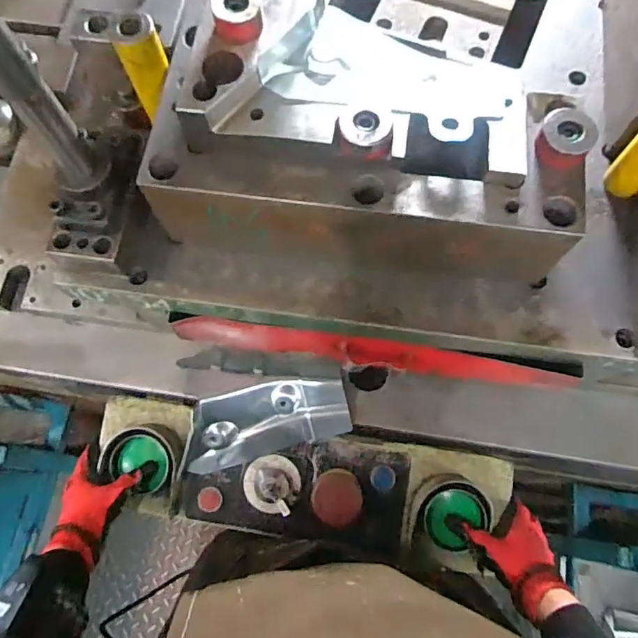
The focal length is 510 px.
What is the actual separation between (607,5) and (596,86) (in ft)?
0.360

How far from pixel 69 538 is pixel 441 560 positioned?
0.416m

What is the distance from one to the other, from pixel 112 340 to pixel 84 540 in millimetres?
255

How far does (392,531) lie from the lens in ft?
1.967

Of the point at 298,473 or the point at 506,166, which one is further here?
the point at 298,473

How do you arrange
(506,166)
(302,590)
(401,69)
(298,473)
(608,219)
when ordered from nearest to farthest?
1. (302,590)
2. (506,166)
3. (401,69)
4. (608,219)
5. (298,473)

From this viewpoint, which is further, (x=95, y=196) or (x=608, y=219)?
(x=608, y=219)

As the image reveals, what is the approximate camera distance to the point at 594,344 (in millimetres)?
499

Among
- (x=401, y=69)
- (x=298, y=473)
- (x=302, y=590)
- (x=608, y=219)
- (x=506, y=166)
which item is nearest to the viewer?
(x=302, y=590)

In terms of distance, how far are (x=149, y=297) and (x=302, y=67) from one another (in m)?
0.264

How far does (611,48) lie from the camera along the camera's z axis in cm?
59.4

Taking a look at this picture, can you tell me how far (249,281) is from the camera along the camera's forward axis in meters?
0.530

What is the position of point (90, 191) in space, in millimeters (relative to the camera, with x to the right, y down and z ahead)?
(-211, -118, 477)

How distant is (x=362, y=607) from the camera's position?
33.2 centimetres

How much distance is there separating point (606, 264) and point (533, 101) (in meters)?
0.177

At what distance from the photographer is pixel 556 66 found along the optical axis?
601mm

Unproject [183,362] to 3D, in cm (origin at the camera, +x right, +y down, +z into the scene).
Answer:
(-16.4, 5.3, 62.0)

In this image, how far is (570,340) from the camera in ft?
1.645

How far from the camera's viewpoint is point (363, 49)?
48.1 centimetres

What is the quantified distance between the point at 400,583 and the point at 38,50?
80.5 centimetres

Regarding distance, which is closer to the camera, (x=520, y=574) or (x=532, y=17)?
(x=520, y=574)

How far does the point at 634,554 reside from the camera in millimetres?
777

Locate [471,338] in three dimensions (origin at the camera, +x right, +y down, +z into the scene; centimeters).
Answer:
(14.8, 1.9, 49.7)
